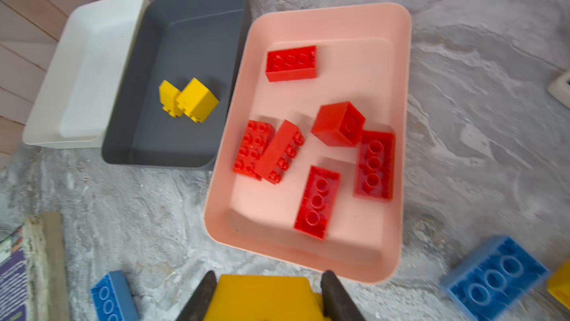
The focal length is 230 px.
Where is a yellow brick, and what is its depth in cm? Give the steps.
Pixel: (198, 102)
Opposite edges: (186, 114), (207, 89)
Apparent span = sqrt((207 - 186)^2 + (114 - 89)^2) = 33 px
Real span ≈ 4.2 cm
Depth = focal length * real span / apparent span = 230 * 4.2 / 33 = 29.3 cm
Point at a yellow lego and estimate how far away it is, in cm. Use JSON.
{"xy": [265, 320], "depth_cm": 7.1}
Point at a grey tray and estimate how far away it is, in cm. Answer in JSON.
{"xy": [193, 29], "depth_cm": 38.8}
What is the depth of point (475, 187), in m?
0.214
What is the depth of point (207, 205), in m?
0.242
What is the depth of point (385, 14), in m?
0.255
